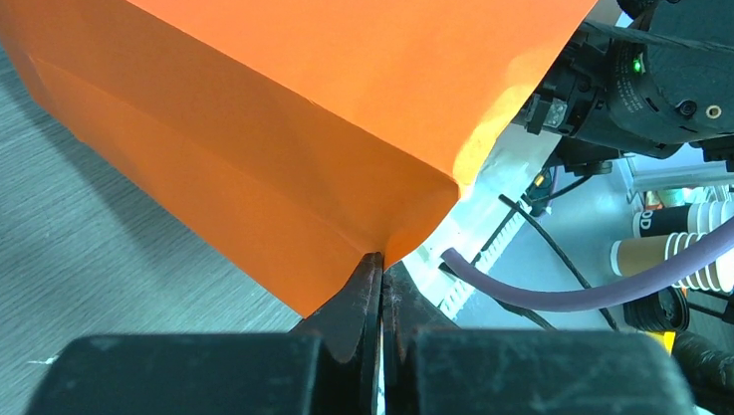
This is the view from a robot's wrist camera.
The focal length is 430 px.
Can you tell if pixel x=34, y=293 is more than 50cm away from the camera? Yes or no?
Answer:
No.
Determine whether pixel x=142, y=10 is located at a distance greater than 20cm from the camera. Yes or no?
Answer:
No.
How far off is pixel x=436, y=80 from whoever took this picture?
Answer:
Roughly 11.0cm.
Pixel x=453, y=105: more than 26cm from the lens or not? Yes or no?
Answer:
No.
Distance of pixel x=663, y=237 from the lens?
Answer:
Roughly 68.3cm.
